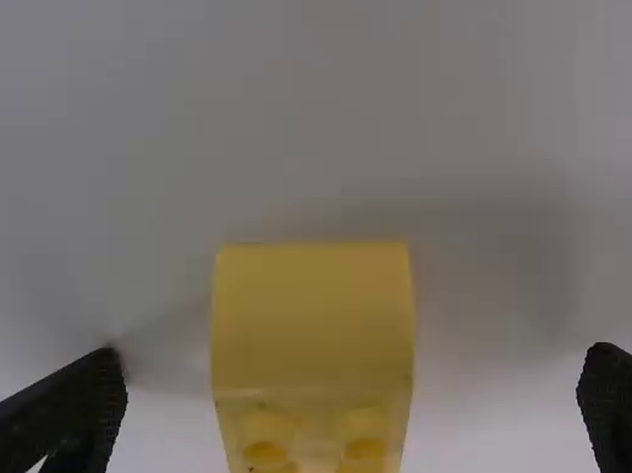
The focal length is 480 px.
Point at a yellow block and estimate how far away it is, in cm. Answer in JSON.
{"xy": [313, 324], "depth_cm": 7.8}
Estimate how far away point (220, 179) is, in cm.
7.4
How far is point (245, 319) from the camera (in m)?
0.077
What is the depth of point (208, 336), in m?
0.094
